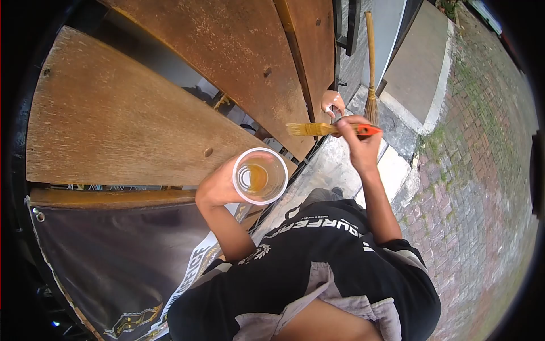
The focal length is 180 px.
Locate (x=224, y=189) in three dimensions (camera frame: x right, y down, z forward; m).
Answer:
(-0.089, 0.025, 0.285)

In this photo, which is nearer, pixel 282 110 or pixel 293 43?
pixel 293 43

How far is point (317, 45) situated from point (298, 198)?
4.008ft

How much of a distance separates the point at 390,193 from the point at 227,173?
4.902 ft

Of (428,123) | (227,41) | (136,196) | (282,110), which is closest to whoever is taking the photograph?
(227,41)

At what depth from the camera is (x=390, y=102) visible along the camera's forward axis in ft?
4.294

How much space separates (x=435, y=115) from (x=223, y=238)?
216.2cm

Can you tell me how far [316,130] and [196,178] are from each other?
23.7cm

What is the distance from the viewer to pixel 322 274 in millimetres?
182

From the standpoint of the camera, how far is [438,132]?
1215mm

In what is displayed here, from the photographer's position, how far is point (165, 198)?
0.254 m

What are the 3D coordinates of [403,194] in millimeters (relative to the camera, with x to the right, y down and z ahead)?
(1164, 183, 1284)

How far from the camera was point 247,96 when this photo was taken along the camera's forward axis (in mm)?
262

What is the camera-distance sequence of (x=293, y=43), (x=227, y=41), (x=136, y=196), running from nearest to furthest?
(x=227, y=41)
(x=136, y=196)
(x=293, y=43)

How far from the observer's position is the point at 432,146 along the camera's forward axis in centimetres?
123.1

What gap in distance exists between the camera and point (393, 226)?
31.3cm

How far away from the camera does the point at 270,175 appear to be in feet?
1.096

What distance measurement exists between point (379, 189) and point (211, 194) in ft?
1.017

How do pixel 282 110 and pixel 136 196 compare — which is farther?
pixel 282 110

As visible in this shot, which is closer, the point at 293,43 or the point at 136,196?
the point at 136,196

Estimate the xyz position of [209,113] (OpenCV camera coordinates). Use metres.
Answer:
(-0.093, -0.084, 0.219)

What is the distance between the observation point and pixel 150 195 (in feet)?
0.737

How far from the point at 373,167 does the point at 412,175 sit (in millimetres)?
1476
